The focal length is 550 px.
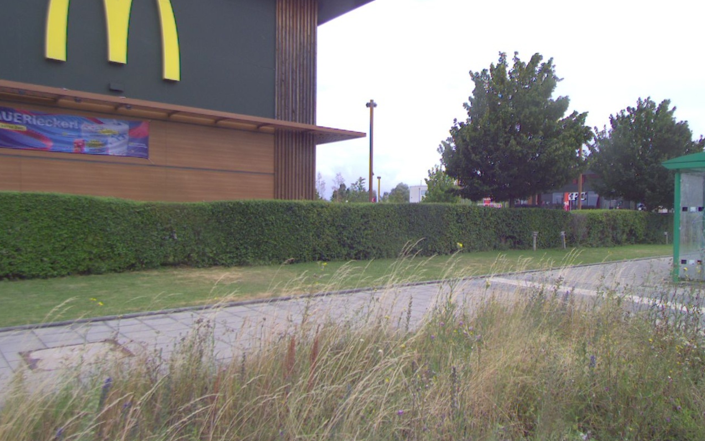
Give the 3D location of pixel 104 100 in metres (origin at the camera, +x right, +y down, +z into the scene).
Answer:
(-6.63, -3.09, 15.46)

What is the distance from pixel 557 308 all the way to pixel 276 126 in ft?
49.7

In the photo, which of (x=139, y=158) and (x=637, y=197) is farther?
(x=637, y=197)

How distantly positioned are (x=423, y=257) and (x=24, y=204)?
8.77 meters

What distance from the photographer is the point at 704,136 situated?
23235 millimetres

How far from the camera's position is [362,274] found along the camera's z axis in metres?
10.6

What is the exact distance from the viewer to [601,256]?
1486 cm

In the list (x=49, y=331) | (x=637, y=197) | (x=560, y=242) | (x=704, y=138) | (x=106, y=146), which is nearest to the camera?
(x=49, y=331)

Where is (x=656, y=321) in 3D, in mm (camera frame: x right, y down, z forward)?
(3187, 1017, 5512)

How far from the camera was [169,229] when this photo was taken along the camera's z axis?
11015 millimetres

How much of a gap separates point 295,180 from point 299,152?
0.94 m

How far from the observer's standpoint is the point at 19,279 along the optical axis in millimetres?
9412

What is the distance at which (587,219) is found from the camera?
65.9 ft

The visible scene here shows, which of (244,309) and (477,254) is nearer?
(244,309)

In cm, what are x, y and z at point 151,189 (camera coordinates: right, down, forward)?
(-586, -85, 1669)

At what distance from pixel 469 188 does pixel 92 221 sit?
39.5 feet

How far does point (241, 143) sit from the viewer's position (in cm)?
1835

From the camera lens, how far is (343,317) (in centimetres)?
672

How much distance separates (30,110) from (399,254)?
10.2 meters

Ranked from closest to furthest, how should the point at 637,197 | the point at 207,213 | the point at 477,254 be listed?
the point at 207,213
the point at 477,254
the point at 637,197

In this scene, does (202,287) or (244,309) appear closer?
(244,309)

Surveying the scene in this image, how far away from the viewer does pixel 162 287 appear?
8777 millimetres

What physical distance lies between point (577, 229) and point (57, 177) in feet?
54.9
